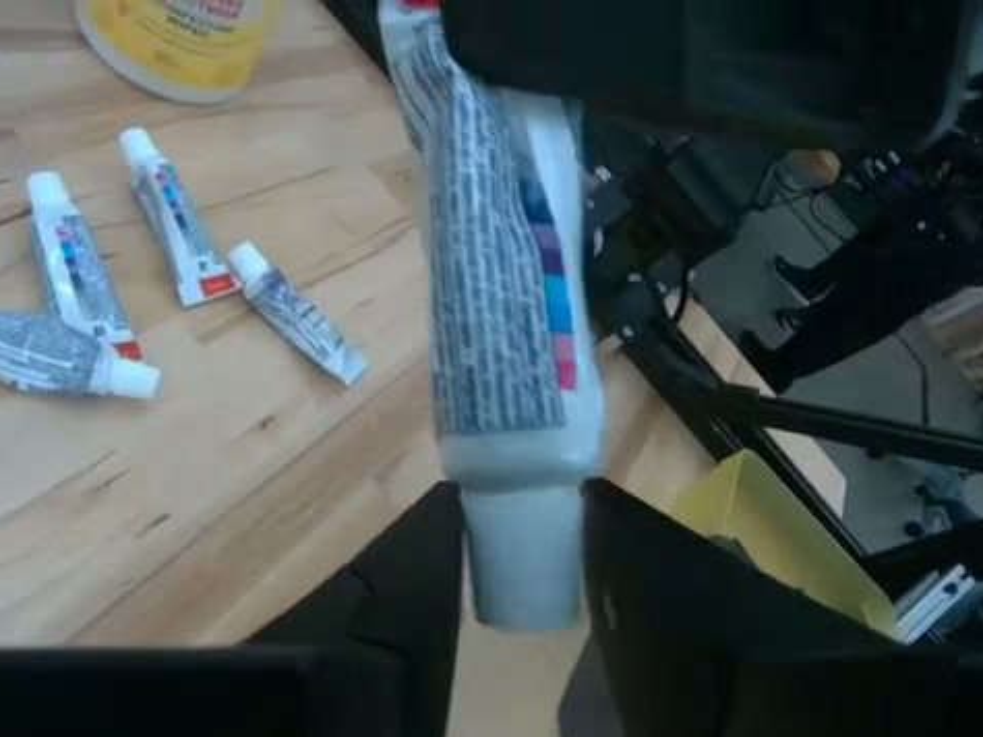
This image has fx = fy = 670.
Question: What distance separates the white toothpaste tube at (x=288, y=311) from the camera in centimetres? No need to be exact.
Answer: 38 centimeters

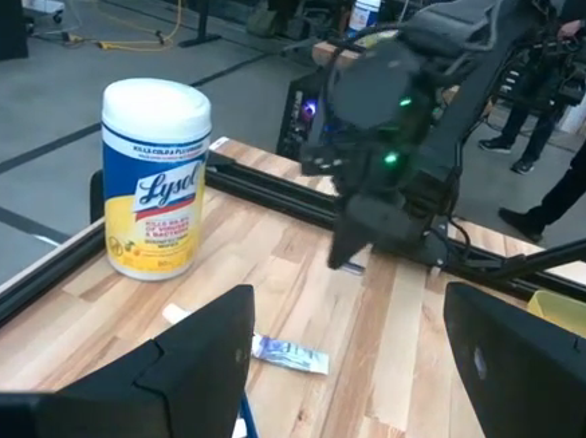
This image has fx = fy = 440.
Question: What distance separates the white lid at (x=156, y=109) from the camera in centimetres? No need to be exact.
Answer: 42 centimeters

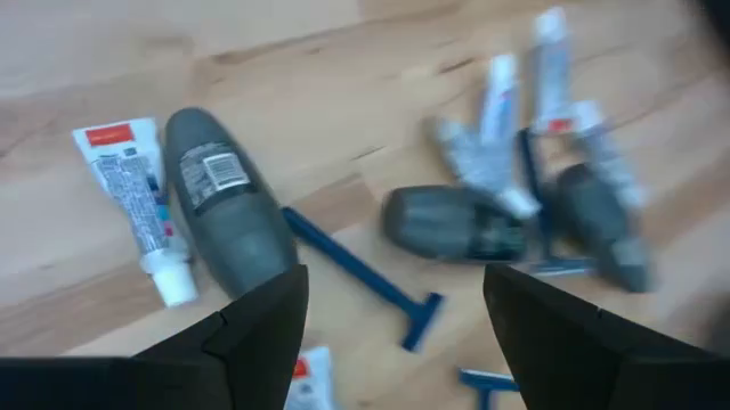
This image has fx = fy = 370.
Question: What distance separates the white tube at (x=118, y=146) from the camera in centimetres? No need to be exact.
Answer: 19 centimeters

